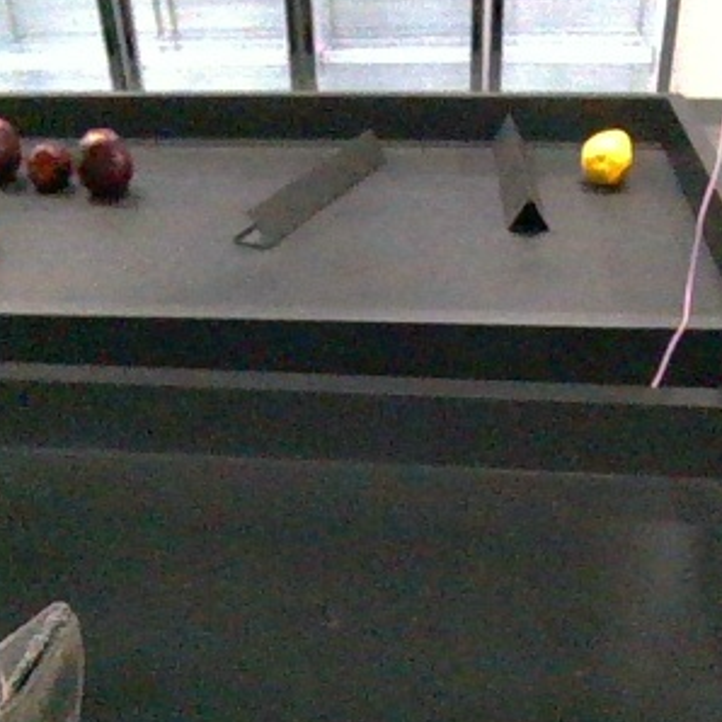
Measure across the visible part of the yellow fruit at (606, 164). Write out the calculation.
Actual span ≈ 8.2 cm
Edge pixels: (606, 129), (606, 190)
Apparent span = 190 − 129 = 61 px
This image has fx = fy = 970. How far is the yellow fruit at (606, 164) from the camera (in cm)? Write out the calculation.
Distance from the camera = focal length × actual span ÷ apparent span = 970 × 8.2 ÷ 61 = 130.4 cm
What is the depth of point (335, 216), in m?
1.247
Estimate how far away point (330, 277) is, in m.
1.089
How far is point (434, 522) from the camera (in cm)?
73.9
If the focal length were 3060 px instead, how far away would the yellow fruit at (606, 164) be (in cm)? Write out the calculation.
Distance from the camera = focal length × actual span ÷ apparent span = 3060 × 8.2 ÷ 61 = 411.3 cm
